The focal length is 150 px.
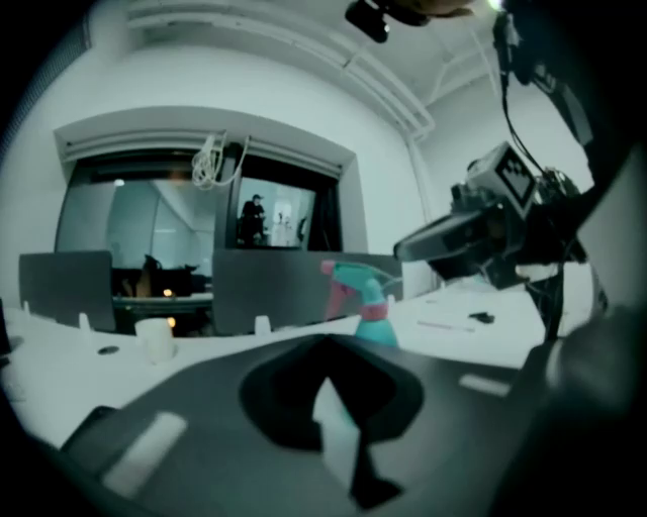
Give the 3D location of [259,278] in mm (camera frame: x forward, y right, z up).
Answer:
(419, -190, -57)

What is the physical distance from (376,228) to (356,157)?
54.5 centimetres

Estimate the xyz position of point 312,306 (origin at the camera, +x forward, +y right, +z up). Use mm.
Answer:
(487, -39, -158)

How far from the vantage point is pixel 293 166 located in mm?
940

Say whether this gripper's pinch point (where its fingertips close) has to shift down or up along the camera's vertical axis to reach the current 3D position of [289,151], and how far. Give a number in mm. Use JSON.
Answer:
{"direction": "up", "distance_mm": 755}

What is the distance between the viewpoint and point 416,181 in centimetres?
154.5

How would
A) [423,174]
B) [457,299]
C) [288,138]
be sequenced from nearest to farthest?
[457,299], [288,138], [423,174]

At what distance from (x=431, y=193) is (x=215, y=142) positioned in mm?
2115

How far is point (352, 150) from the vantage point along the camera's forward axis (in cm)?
93.8

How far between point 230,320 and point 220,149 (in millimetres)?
887

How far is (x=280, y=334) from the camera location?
0.41 m

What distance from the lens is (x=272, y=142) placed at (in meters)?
0.79

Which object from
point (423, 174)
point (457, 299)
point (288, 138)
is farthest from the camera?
point (423, 174)

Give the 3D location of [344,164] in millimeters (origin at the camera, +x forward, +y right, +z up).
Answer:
(1063, 150, 735)

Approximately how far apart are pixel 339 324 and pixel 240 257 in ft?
1.25

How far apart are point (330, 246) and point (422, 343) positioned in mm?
944

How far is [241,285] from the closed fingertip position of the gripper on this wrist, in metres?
0.38

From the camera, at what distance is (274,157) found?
2.763 ft

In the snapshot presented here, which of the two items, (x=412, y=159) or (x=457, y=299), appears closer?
(x=457, y=299)

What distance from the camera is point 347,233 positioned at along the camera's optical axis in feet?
3.49

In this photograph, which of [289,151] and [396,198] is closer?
[289,151]

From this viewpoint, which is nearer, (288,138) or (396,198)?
(288,138)

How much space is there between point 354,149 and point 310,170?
0.35m

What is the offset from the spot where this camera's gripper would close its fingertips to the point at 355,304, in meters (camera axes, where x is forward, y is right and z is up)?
(0.455, 0.109, -0.123)

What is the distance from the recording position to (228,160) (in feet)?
2.34

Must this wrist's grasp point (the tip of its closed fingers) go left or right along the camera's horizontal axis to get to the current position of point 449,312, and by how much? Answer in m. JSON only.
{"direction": "right", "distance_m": 0.467}

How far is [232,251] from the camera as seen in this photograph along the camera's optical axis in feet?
1.28
